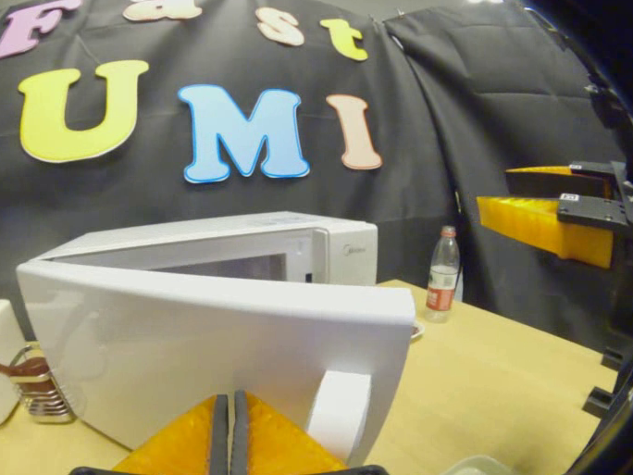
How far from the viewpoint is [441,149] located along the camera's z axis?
3.811 feet

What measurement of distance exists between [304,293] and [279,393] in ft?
0.195

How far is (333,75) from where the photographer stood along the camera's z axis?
96.2cm

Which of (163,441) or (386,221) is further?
(386,221)

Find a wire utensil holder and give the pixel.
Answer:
(44,395)

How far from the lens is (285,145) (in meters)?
0.810

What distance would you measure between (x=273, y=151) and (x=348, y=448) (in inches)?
31.41

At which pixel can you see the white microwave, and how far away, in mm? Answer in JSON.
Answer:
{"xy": [327, 251], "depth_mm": 367}

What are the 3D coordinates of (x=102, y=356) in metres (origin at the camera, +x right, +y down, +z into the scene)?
(-0.152, 0.099, 0.157)

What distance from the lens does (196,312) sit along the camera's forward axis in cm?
12.9

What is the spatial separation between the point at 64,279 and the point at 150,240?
0.141m

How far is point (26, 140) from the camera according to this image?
0.397 m

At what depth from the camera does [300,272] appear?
1.253 ft

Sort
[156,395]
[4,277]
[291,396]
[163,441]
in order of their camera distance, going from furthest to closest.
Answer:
1. [4,277]
2. [156,395]
3. [291,396]
4. [163,441]

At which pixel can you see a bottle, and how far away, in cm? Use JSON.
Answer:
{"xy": [442, 274], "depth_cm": 63.0}

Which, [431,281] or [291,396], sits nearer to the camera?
[291,396]

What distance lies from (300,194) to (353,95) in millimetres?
541

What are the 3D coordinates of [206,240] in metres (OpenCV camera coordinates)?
(-0.120, 0.002, 0.310)

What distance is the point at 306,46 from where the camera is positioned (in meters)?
0.902

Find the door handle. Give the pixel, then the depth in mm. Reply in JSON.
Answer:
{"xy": [339, 411], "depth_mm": 97}

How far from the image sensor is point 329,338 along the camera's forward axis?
0.119 m
